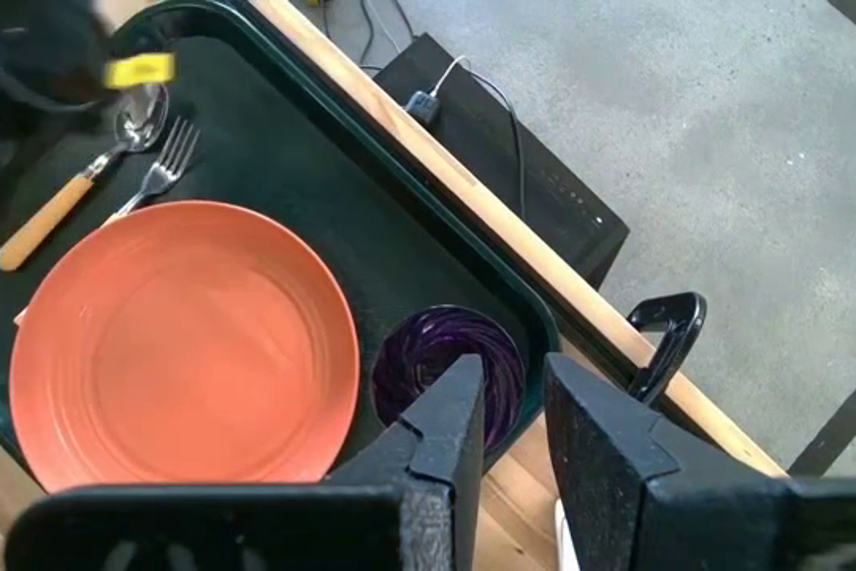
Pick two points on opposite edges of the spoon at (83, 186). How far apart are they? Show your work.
Actual size ≈ 18.6 cm
Endpoints: (15, 269), (165, 88)
Size in the image = √((165 - 15)² + (269 - 88)²) = 235 px
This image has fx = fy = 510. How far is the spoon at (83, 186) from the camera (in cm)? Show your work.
Depth = focal length × actual size / size in the image = 510 × 18.6 / 235 = 40.4 cm
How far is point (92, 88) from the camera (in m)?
0.25
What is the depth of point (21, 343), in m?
0.36
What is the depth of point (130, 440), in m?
0.39
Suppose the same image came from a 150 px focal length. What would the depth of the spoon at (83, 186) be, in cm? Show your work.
Depth = focal length × actual size / size in the image = 150 × 18.6 / 235 = 11.9 cm
